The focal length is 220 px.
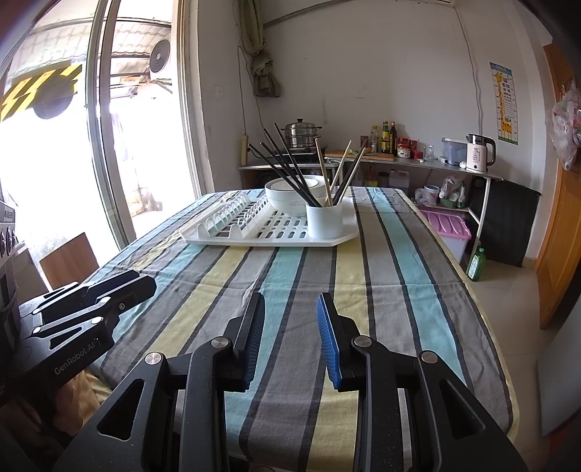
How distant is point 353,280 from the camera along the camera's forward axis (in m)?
0.311

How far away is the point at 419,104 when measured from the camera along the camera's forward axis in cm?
123.1

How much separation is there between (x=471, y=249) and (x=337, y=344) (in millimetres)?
1683

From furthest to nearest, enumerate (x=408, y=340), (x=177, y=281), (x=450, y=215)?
(x=450, y=215)
(x=177, y=281)
(x=408, y=340)

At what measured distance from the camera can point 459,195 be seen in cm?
128.0

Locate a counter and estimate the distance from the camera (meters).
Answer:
(399, 162), 1.153 meters

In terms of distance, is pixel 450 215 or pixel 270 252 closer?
pixel 270 252

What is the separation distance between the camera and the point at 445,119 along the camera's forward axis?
3.901ft

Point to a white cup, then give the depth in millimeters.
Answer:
(324, 220), 388 millimeters

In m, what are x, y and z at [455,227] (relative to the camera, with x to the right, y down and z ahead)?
(1.130, -0.109, 1.203)

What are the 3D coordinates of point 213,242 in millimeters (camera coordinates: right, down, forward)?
(-150, -2, 428)

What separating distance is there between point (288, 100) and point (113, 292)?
197.2cm

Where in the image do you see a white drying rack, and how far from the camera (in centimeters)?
[254,238], 44.4 centimeters

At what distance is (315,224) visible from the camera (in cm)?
39.8

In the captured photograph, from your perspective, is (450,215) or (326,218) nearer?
(326,218)

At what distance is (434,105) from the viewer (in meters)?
1.179

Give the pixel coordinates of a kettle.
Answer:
(478, 153)

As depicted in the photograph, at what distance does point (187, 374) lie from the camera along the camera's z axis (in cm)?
5.9

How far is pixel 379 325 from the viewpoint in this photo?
0.762 ft

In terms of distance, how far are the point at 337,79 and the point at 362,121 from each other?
41.6cm

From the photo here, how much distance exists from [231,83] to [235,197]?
3.837ft
